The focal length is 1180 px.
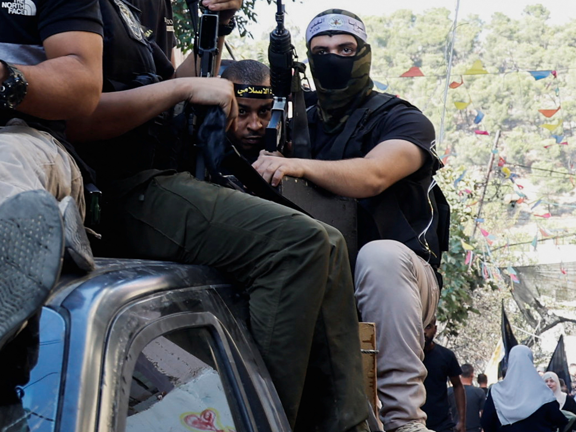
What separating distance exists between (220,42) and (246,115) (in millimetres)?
562

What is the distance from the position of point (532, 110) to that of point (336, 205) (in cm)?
5888

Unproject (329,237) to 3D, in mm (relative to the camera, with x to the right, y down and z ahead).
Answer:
(93, 47, 2685)

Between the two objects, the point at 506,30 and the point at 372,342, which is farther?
the point at 506,30

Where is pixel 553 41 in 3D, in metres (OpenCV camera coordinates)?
(16.11, -10.64, 72.84)

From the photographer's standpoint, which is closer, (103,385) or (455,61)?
(103,385)

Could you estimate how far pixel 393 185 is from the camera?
4.01 meters

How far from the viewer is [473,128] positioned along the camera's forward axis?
28.5 metres

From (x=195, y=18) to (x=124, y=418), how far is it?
2512 millimetres

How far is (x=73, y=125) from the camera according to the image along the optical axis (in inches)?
114

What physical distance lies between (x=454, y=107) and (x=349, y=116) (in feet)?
65.4

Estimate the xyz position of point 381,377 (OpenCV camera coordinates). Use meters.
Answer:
(0.28, 0.48, 3.60)

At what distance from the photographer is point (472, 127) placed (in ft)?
100

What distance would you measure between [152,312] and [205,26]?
2.16m

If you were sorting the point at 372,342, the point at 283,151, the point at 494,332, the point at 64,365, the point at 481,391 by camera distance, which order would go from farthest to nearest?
1. the point at 494,332
2. the point at 481,391
3. the point at 283,151
4. the point at 372,342
5. the point at 64,365

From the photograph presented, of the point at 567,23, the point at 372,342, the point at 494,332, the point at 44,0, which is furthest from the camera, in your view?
the point at 567,23

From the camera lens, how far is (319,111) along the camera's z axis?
14.4 feet

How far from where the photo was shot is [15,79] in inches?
91.5

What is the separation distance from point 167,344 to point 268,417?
369 millimetres

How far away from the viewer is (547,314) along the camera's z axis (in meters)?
38.0

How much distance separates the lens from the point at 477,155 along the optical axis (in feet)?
171

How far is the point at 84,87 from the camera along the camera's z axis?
8.49ft

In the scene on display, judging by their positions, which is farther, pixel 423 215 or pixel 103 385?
pixel 423 215
